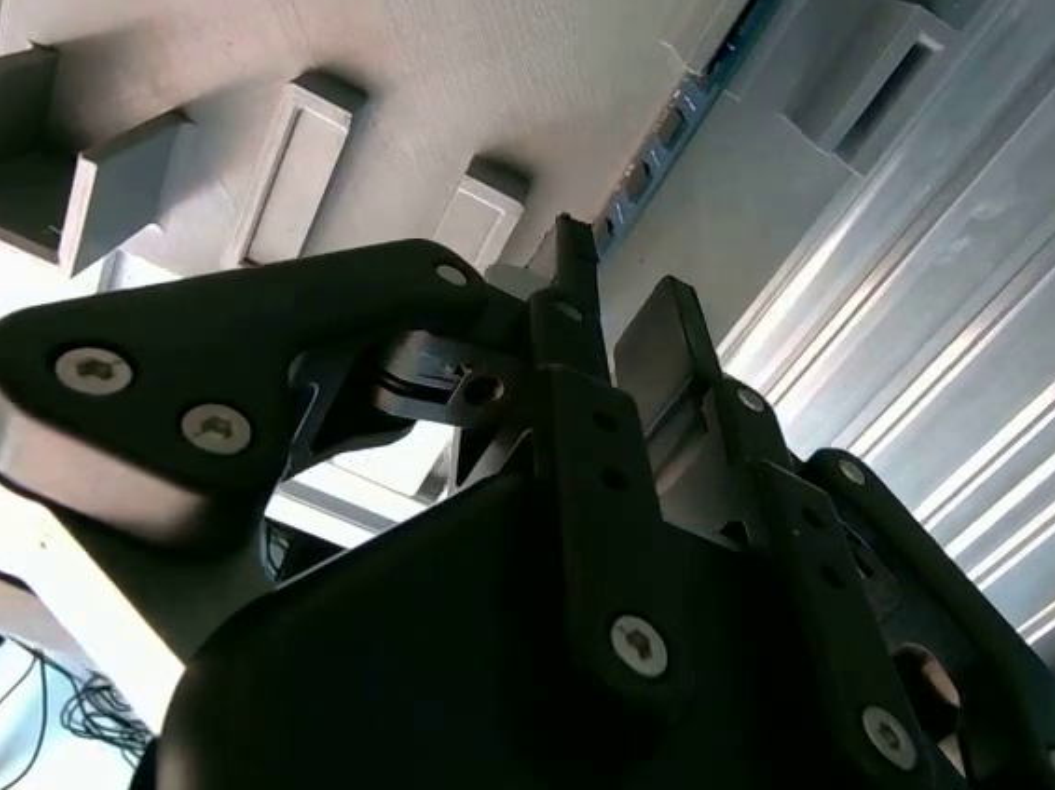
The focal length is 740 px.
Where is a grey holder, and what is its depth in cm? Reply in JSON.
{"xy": [27, 192], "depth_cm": 18.4}
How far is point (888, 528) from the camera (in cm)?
11.2
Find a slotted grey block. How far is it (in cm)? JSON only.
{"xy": [315, 114], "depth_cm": 18.0}
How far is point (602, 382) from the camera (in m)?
0.101
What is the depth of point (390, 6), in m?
0.178
